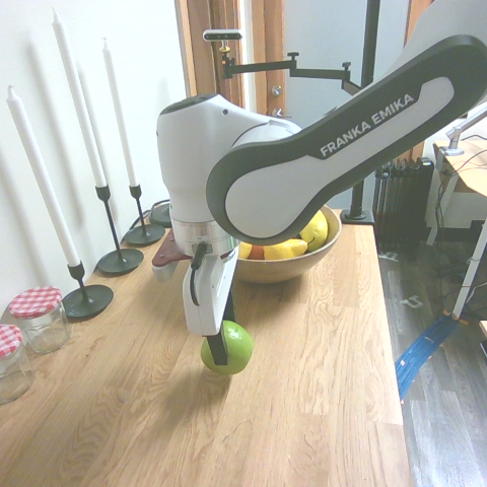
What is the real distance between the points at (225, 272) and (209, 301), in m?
0.09
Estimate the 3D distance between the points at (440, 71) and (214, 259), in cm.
29.6
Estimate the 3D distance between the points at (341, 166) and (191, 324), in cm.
24.8
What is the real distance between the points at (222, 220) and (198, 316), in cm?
14.0
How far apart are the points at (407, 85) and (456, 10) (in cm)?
8.0
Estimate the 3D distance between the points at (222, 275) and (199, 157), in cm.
15.9
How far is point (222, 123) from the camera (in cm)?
42.7
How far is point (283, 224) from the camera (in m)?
0.36
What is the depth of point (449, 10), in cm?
32.7
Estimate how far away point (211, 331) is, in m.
0.47
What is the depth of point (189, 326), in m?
0.47
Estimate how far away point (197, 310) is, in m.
0.46
